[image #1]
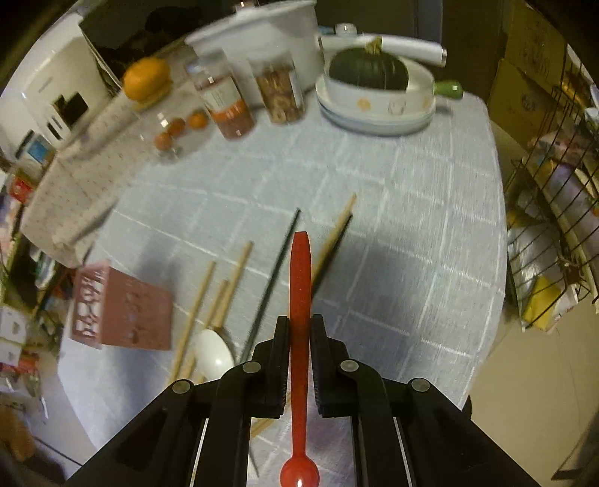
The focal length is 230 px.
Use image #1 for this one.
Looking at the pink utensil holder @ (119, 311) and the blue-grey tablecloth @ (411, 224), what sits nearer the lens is the pink utensil holder.
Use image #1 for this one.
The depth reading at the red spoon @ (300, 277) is 10.8 cm.
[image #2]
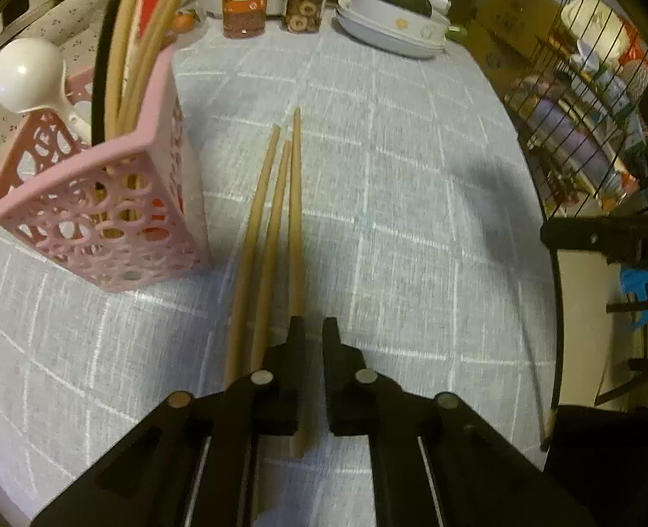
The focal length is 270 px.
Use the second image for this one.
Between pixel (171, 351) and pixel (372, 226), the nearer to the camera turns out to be pixel (171, 351).
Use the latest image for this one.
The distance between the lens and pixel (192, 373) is 11.7 cm.
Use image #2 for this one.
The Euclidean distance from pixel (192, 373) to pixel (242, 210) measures 9.8 cm.
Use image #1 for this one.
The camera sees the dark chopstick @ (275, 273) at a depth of 22.1 cm.
